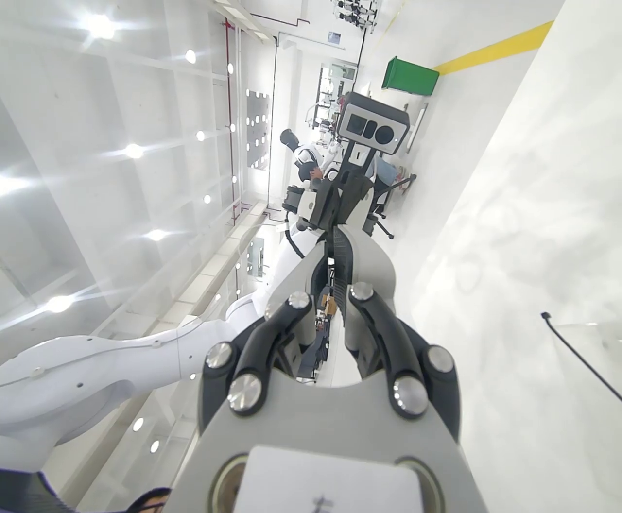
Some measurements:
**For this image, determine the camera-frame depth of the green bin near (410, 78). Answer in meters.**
2.038m

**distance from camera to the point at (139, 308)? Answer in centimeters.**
458.7cm

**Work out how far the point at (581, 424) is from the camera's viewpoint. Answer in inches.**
6.4in

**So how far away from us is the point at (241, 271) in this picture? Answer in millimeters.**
6763mm

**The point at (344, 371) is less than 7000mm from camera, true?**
Yes

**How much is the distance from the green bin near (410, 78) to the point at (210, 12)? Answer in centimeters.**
584.0cm

